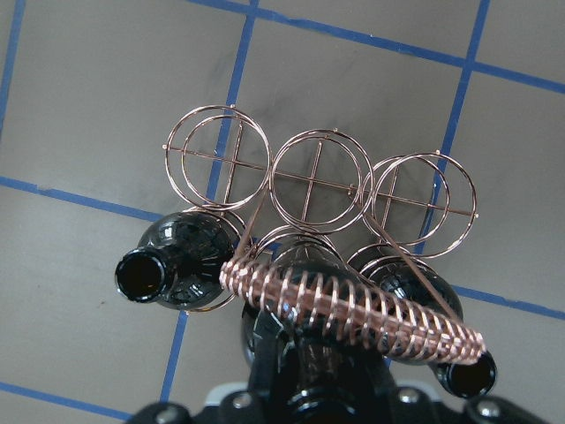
What's the depth of the spot at (549,405) in this frame?
Options: 0.25 m | 0.47 m | 0.13 m | 0.07 m
=> 0.47 m
What depth does the camera see the spot at (481,259) at?
Options: 0.32 m | 0.16 m | 0.23 m | 0.46 m
=> 0.46 m
Let me know the depth of the spot at (159,149).
Options: 1.32 m | 0.45 m | 0.77 m | 2.27 m
=> 0.45 m
Quick one: depth of the spot at (242,368)?
Options: 0.47 m | 1.02 m
=> 0.47 m
From the camera's point of view, which is nearer: the spot at (342,265) or the spot at (64,354)?
Options: the spot at (342,265) | the spot at (64,354)
=> the spot at (342,265)
For this image, determine the depth of the spot at (70,290).
Options: 0.47 m | 0.30 m | 0.20 m
=> 0.47 m
